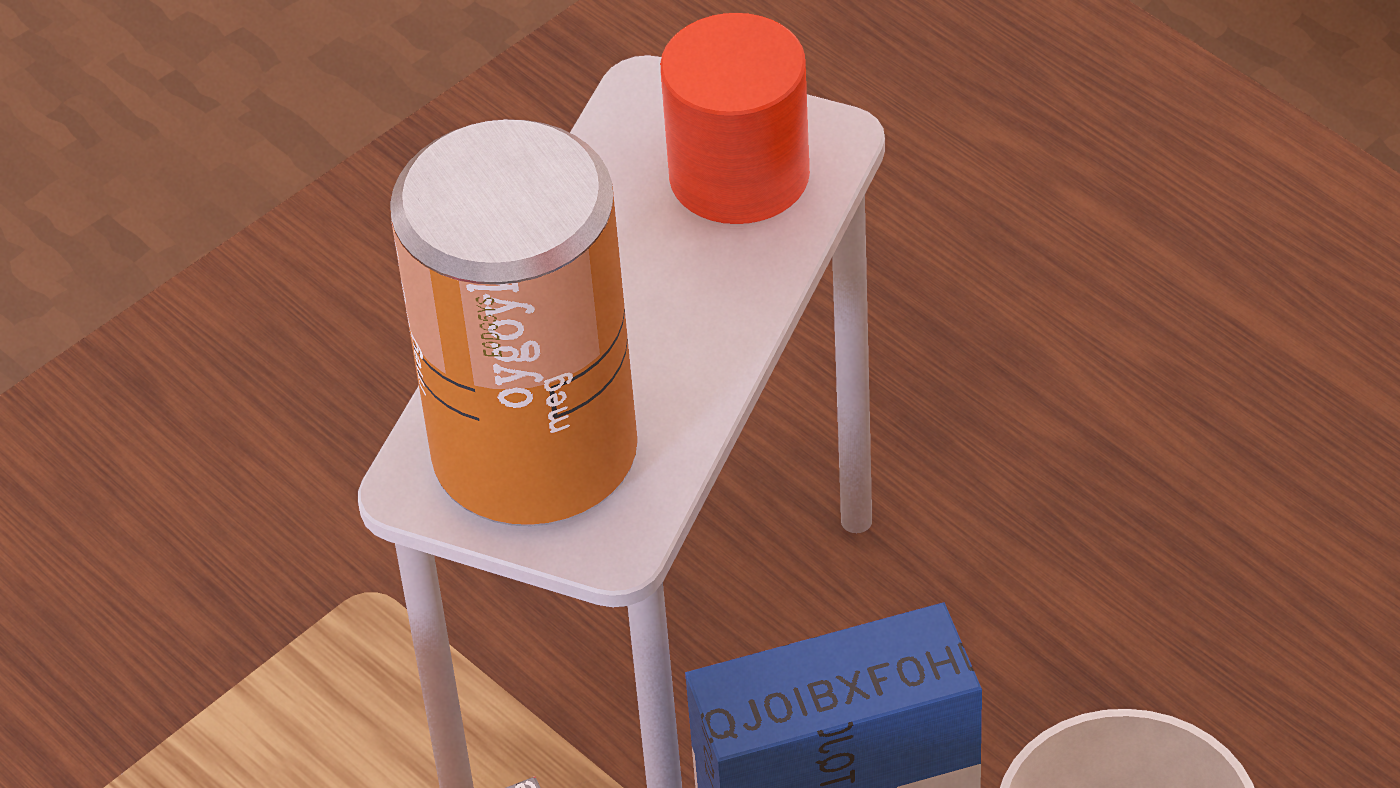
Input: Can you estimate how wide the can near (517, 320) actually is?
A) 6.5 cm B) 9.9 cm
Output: A
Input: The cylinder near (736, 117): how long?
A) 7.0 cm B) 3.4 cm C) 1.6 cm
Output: A
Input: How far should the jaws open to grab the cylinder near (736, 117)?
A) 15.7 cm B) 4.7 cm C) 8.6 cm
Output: B
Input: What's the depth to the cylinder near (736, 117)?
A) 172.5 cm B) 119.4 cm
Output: B
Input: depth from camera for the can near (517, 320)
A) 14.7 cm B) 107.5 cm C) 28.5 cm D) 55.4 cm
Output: B
